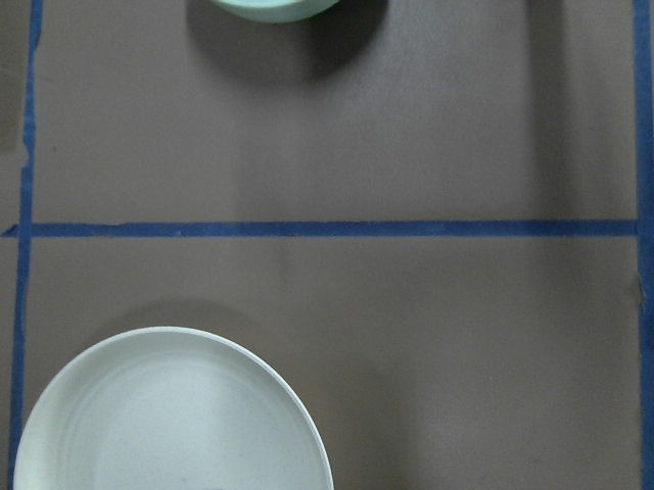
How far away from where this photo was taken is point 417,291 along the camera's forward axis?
0.968ft

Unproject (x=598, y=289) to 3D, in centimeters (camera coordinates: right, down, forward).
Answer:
(16.1, 2.7, 28.1)

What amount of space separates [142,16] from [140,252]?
16.3 cm

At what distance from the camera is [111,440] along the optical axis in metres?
0.317

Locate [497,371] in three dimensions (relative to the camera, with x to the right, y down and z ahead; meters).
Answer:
(0.103, 0.078, 0.287)

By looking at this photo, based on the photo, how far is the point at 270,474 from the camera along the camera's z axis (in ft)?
0.989

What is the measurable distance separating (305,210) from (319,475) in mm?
162

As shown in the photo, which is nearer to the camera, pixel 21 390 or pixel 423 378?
pixel 423 378

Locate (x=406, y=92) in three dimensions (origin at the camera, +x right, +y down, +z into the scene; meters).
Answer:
(0.049, -0.096, 0.300)

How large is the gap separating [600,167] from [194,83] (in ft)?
0.865

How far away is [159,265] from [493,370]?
22.5 centimetres

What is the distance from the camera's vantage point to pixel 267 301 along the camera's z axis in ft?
1.011

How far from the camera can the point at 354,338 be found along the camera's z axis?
29.9 centimetres

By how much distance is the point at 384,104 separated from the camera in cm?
30.2

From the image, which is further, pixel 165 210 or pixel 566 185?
pixel 165 210

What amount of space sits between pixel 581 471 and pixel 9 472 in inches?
14.99

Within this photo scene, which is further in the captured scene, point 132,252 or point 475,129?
point 132,252

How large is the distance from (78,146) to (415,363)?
10.67 inches

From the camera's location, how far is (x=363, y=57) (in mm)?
305

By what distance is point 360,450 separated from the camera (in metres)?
0.297

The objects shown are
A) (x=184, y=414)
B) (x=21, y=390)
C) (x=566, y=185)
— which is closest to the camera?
(x=566, y=185)

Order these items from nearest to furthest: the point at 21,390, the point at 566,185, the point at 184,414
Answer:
the point at 566,185
the point at 184,414
the point at 21,390

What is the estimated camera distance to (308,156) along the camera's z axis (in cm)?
30.7
